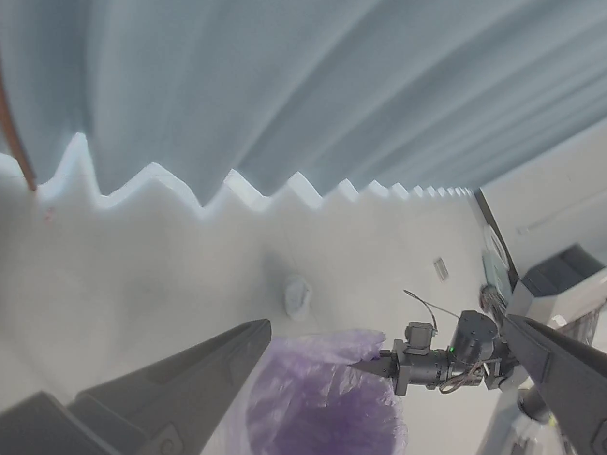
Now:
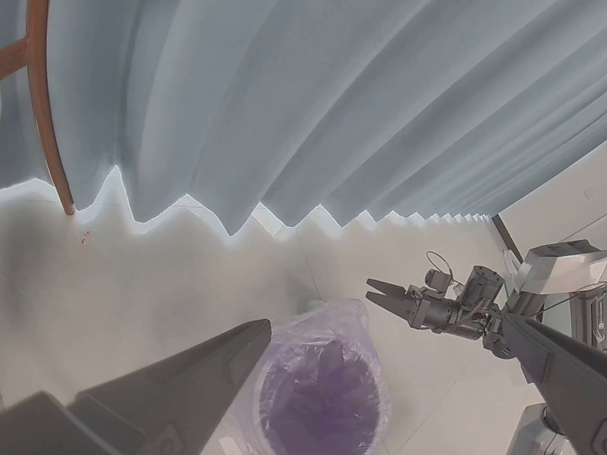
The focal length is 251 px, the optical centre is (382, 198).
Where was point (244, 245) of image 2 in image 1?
[219, 217]
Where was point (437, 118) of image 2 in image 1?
[430, 87]
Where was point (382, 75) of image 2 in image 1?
[375, 35]
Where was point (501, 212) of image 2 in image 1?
[483, 186]
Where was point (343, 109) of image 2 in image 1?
[328, 71]
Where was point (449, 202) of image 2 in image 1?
[434, 175]
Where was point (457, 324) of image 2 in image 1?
moved
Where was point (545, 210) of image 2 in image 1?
[527, 188]
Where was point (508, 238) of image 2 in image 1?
[488, 213]
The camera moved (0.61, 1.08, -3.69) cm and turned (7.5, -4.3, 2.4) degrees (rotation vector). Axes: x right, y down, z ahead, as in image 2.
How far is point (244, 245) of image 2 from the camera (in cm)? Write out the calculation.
Same point in image 1: (219, 217)
Lens distortion: too large to triangulate
Depth ≈ 59.6 cm
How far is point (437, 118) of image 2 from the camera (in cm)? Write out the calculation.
Same point in image 1: (430, 87)
Lens distortion: small
Corrected for the turn = (430, 87) rotated by (-7.5, 4.3, -2.4) degrees = (443, 121)
Disparity in x = 443 - 437 = 6 px, too small to triangulate
Depth ≈ 58.9 cm
